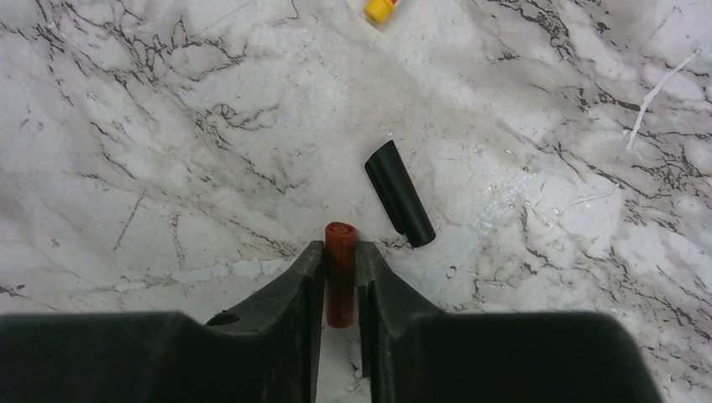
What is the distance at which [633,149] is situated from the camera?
0.14m

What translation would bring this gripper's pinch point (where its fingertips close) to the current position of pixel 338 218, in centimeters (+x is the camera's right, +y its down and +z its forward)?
(-0.1, -1.2, 0.2)

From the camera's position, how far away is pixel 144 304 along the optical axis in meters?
0.16

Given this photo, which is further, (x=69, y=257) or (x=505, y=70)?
(x=69, y=257)

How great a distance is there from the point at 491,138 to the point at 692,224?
8.7 cm

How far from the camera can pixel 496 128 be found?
0.14 m

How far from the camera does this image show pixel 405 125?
145 millimetres

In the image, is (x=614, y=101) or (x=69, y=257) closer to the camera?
(x=614, y=101)

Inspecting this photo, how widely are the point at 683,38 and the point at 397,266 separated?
0.455ft

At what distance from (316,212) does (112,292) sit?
0.10m

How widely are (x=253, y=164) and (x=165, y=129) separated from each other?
0.131 ft

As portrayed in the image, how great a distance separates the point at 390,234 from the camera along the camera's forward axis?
15.1cm

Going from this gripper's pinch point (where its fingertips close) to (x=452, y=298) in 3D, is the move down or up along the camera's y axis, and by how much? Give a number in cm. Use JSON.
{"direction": "down", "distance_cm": 2.1}

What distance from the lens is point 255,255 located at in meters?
0.15

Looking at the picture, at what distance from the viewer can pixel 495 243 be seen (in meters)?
0.15

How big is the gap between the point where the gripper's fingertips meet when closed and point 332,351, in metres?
0.05

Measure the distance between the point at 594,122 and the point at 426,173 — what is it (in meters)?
0.07

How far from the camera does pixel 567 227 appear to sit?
0.15 m

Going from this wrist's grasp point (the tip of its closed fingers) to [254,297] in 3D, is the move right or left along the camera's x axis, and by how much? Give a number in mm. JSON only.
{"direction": "left", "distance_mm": 19}

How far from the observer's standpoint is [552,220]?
0.15 meters

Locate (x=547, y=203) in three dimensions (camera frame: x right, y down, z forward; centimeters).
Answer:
(7.6, 0.0, 14.5)

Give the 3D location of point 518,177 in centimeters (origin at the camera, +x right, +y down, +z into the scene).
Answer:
(6.4, -1.1, 14.5)

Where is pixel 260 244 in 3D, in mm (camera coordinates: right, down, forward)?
(-42, 17, 154)

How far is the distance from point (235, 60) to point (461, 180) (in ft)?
0.34
